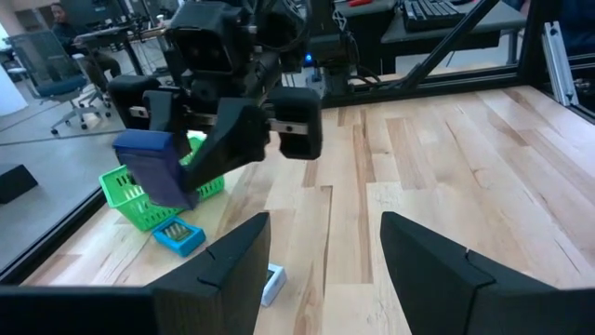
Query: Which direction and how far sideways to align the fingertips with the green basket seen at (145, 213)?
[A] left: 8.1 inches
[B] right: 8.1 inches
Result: [A]
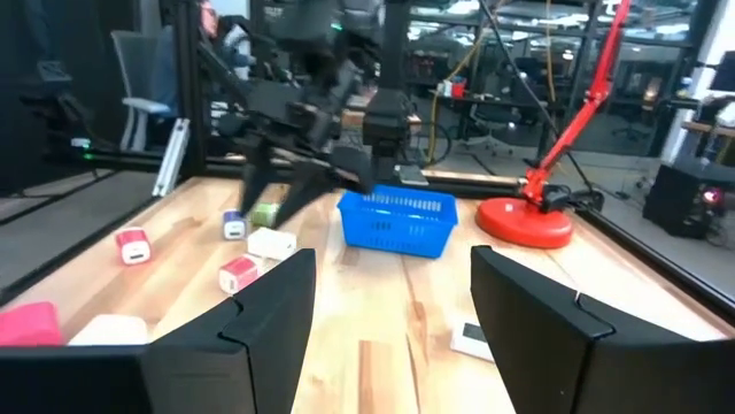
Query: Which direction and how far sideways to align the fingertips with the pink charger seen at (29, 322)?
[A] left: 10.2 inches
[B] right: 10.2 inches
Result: [A]
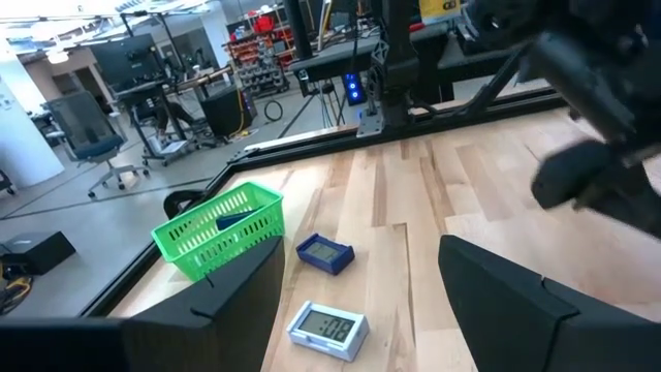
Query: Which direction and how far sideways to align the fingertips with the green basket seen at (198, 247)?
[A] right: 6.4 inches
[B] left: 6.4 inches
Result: [B]
